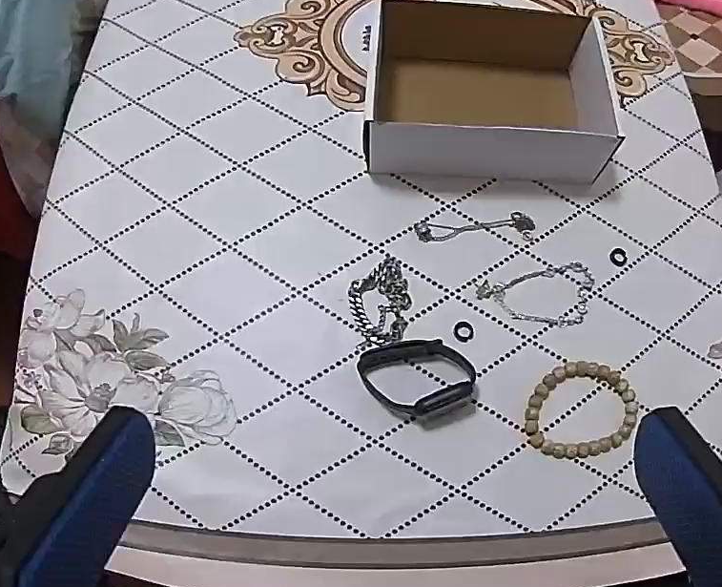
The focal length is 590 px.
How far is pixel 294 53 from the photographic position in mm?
478

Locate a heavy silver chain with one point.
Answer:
[380,303]

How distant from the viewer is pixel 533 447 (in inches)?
14.65

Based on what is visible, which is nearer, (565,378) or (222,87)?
(565,378)

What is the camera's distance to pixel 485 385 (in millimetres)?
387

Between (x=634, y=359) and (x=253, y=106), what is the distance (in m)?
0.358

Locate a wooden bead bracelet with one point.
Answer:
[580,410]

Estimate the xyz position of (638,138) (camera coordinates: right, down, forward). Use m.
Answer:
(0.236, -0.128, 0.446)

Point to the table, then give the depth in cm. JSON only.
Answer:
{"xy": [216, 203], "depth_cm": 43.2}

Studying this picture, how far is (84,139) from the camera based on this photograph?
0.453m

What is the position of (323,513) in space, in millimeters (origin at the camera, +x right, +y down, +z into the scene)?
(-25, 143, 362)

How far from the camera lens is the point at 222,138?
1.479ft

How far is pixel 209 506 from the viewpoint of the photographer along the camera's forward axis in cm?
36.3

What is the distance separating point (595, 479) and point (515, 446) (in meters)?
0.062

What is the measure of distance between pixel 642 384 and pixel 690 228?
13.9 cm

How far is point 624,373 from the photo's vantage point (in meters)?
0.386

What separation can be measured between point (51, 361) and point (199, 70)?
274mm

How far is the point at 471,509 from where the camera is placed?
1.184ft

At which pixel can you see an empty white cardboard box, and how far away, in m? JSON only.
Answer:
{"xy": [492, 94], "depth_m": 0.457}

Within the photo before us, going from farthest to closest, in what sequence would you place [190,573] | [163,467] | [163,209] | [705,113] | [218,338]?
[705,113], [163,209], [218,338], [163,467], [190,573]

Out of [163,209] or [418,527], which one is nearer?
[418,527]

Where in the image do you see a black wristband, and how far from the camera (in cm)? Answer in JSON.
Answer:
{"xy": [418, 382], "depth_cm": 38.9}
